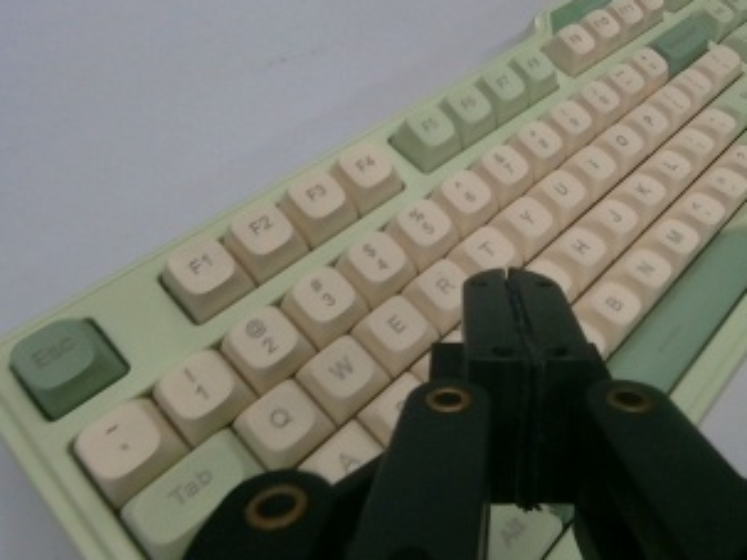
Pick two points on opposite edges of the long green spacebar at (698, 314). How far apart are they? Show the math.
Real span ≈ 1.7 cm
Edges: (671, 290), (716, 329)
Apparent span = sqrt((716 - 671)^2 + (329 - 290)^2) = 60 px
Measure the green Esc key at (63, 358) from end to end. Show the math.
Real span ≈ 1.8 cm
Edges: (43, 328), (88, 396)
Apparent span = sqrt((88 - 43)^2 + (396 - 328)^2) = 82 px
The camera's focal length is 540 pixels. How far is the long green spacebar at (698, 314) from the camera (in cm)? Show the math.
Depth = focal length * real span / apparent span = 540 * 1.7 / 60 = 15.3 cm
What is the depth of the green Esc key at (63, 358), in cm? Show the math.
Depth = focal length * real span / apparent span = 540 * 1.8 / 82 = 11.9 cm
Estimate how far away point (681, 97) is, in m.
0.213
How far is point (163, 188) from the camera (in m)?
0.195
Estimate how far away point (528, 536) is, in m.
0.118
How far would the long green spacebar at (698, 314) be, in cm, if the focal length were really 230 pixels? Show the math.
Depth = focal length * real span / apparent span = 230 * 1.7 / 60 = 6.5 cm
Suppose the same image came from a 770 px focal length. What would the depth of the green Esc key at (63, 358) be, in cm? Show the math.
Depth = focal length * real span / apparent span = 770 * 1.8 / 82 = 16.9 cm
